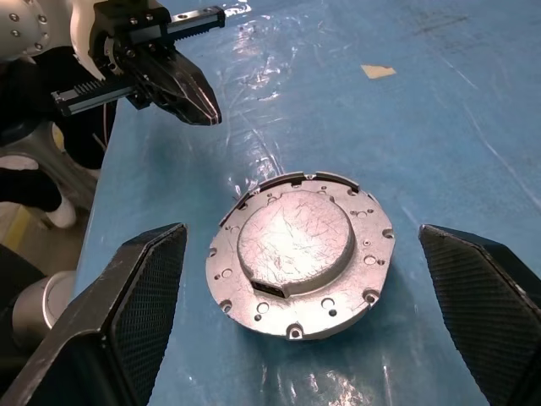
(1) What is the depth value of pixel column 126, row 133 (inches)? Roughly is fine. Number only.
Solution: 14
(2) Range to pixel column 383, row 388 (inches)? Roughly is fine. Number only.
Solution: 6
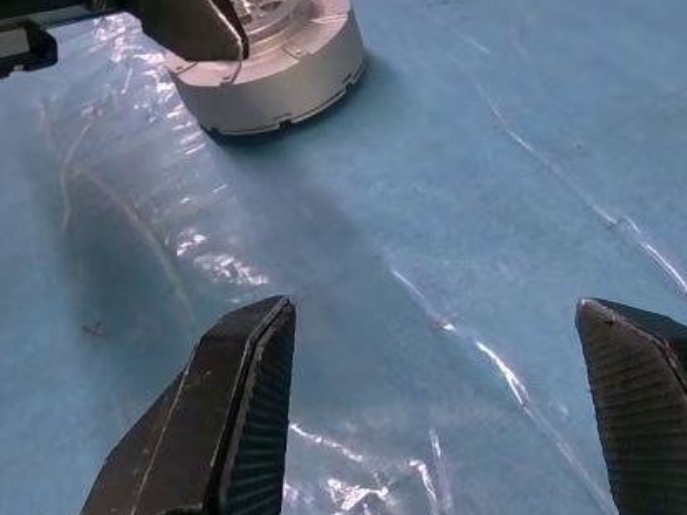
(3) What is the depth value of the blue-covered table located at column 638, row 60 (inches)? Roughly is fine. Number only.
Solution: 11
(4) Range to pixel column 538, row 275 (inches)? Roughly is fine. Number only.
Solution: 9
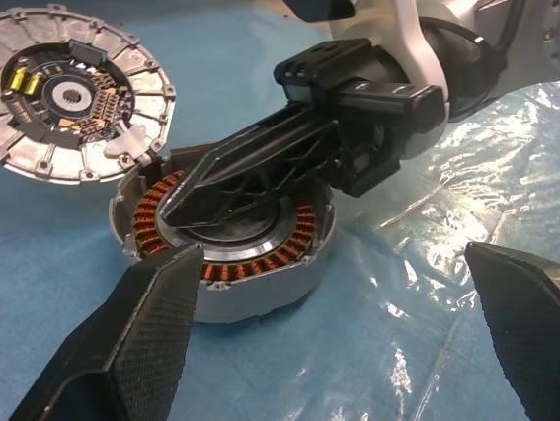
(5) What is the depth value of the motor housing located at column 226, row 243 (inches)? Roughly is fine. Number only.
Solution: 6
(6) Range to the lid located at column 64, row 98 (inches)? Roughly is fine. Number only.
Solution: 7
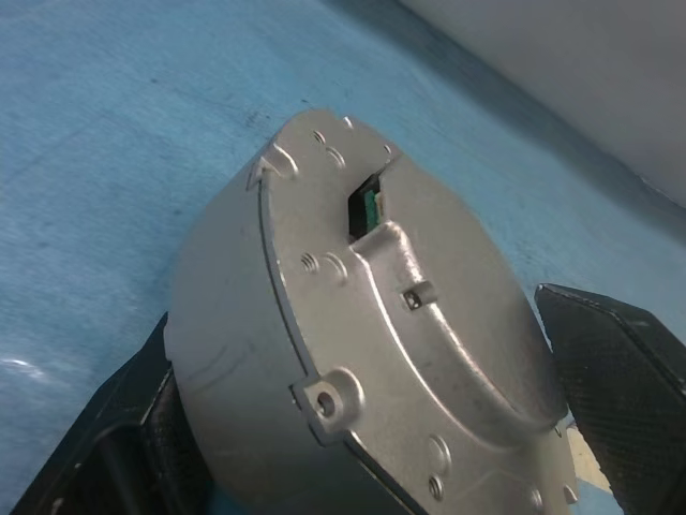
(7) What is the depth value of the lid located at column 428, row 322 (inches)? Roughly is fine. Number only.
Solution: 3
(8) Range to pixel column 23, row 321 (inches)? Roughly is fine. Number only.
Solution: 4
